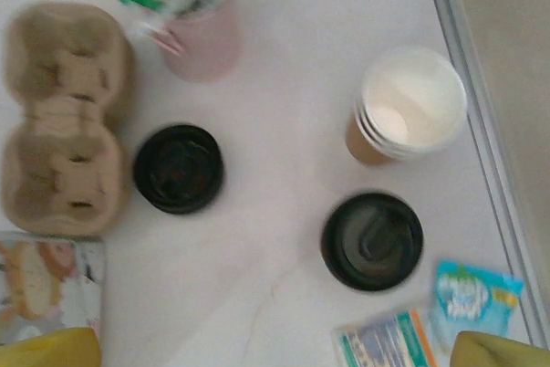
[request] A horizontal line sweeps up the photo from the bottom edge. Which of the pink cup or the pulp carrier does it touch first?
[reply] the pulp carrier
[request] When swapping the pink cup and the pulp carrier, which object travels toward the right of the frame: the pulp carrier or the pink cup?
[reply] the pulp carrier
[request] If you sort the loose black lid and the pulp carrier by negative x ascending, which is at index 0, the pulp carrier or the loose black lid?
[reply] the loose black lid
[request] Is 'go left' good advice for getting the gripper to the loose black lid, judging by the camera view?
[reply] yes
